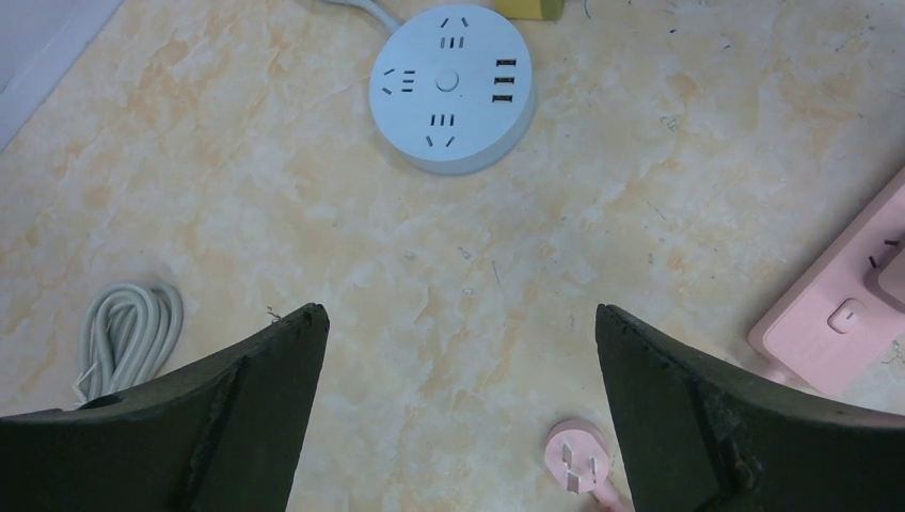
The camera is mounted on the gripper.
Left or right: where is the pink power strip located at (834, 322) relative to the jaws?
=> right
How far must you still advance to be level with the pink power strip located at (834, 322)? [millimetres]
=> approx. 40 millimetres
